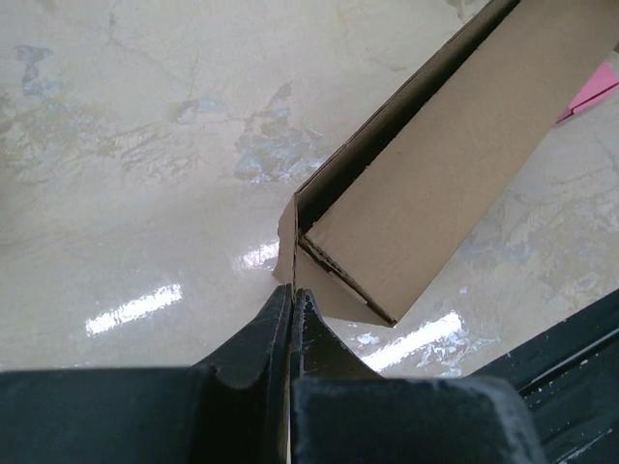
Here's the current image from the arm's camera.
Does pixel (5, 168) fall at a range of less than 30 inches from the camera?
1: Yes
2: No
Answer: 1
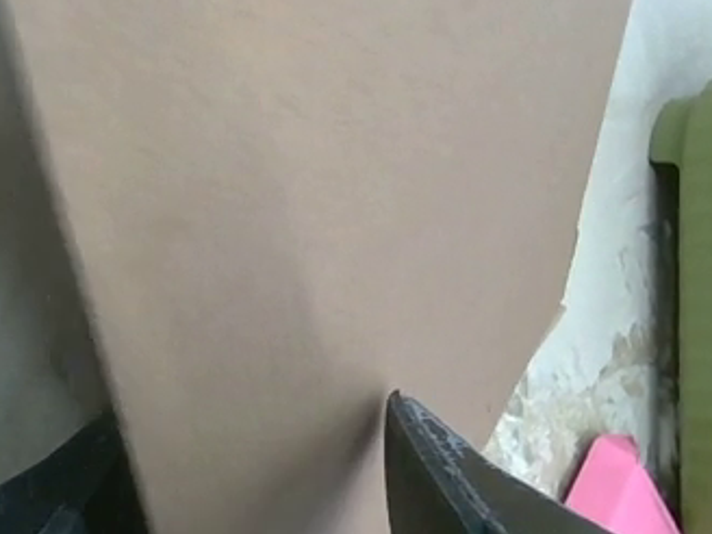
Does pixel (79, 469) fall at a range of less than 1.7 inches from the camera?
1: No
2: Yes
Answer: 1
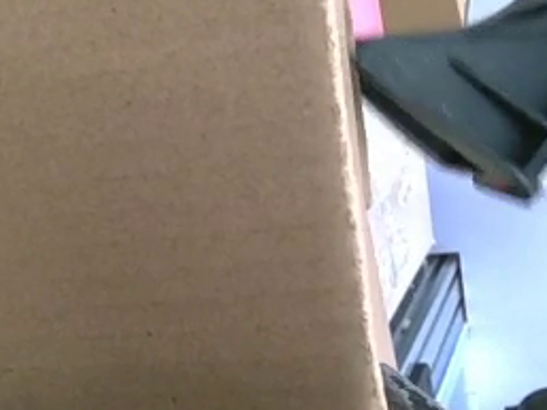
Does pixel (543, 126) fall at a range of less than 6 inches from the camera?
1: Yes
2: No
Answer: 2
